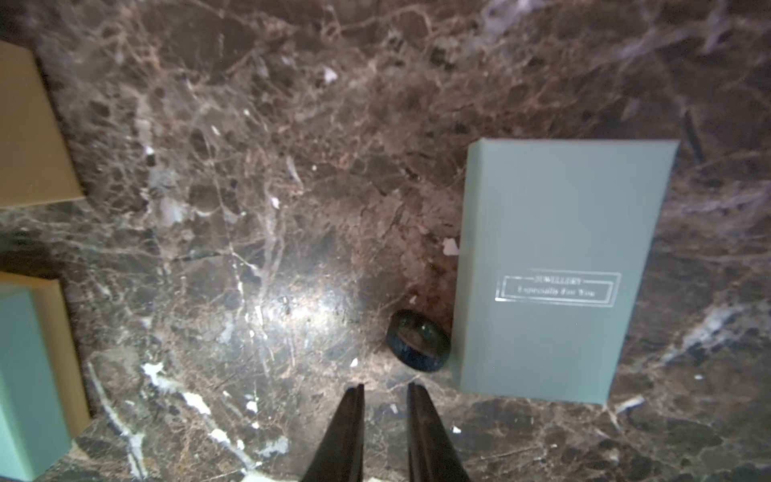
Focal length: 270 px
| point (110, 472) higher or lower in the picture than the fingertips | lower |
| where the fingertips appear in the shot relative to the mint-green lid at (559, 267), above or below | below |
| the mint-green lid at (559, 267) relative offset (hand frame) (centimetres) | right by 5.3, up by 4.7 and forward by 0.8 |
